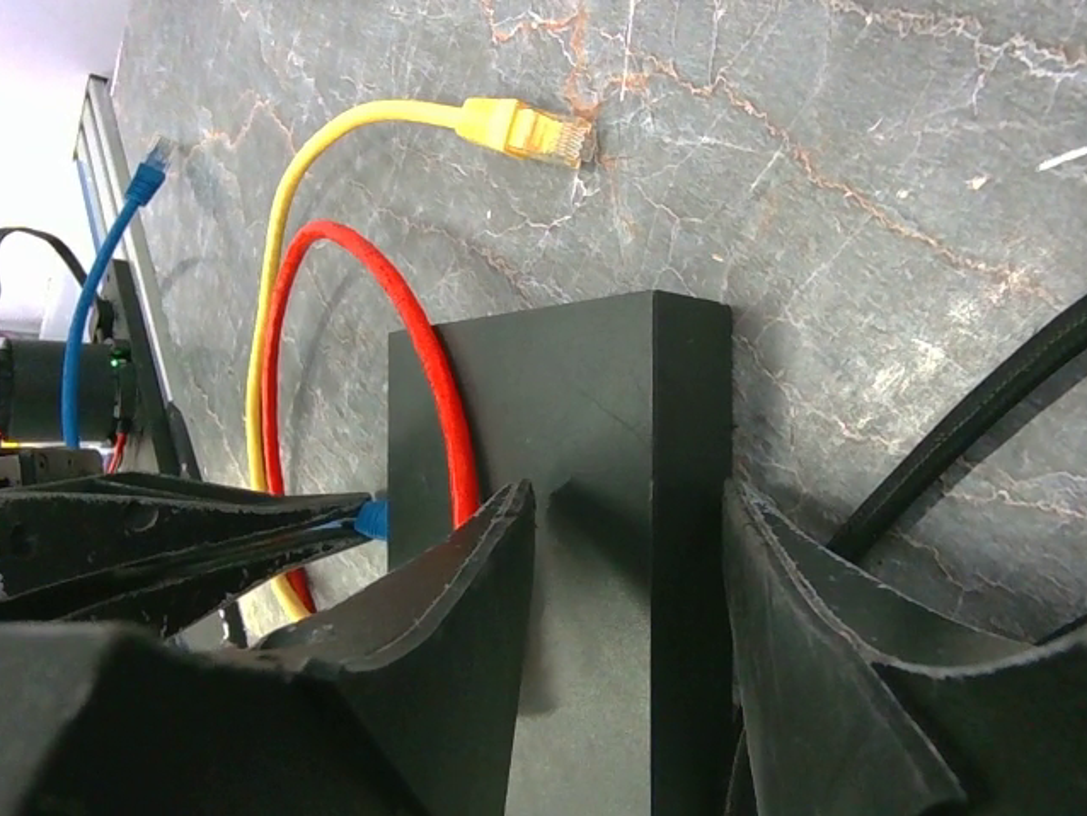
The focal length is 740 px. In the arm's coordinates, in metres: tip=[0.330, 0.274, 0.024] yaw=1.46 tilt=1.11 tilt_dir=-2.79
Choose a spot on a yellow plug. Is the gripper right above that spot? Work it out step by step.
Yellow plug: at (505, 126)
Spot straight below the gripper: (629, 496)
Gap right in the image ≈ -0.047 m
Gap up in the image ≈ 0.092 m
Image right, in the arm's axes = (cos(yaw), sin(yaw)) = (cos(1.46), sin(1.46)) = (0.111, 0.994)
Image up, in the arm's axes = (-sin(yaw), cos(yaw)) = (-0.994, 0.111)
Move = gap right × image right + gap up × image up = -0.047 × (0.111, 0.994) + 0.092 × (-0.994, 0.111) = (-0.097, -0.037) m
New position = tip + move = (0.330, 0.274) + (-0.097, -0.037) = (0.233, 0.237) m
Distance to move = √((-0.097)² + (-0.037)²) = 0.104 m
Lined up (within 0.02 m)? 0.104 ≥ 0.02, so no
